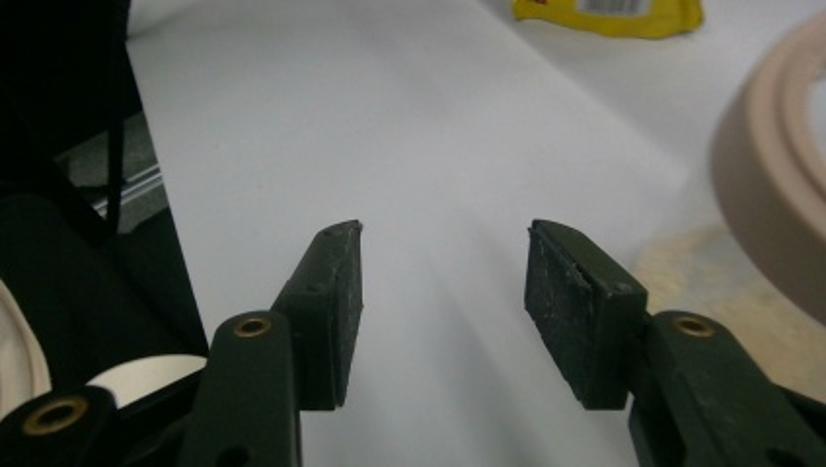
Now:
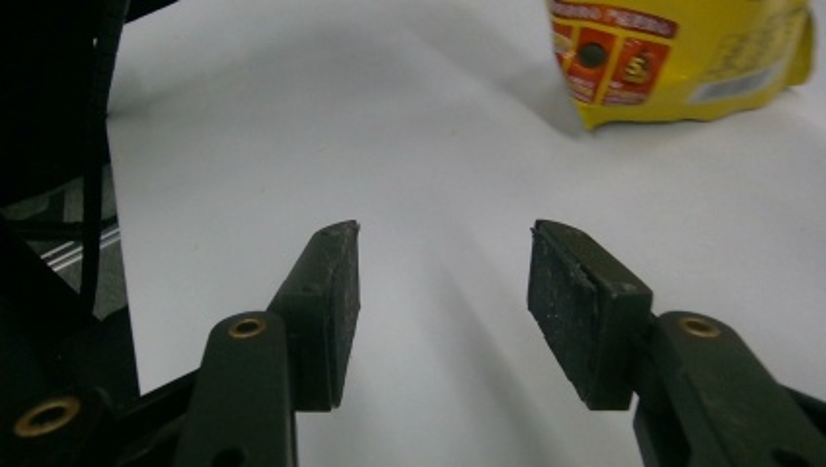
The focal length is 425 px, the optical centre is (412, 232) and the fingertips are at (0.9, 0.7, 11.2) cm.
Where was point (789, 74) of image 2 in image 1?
[681, 13]
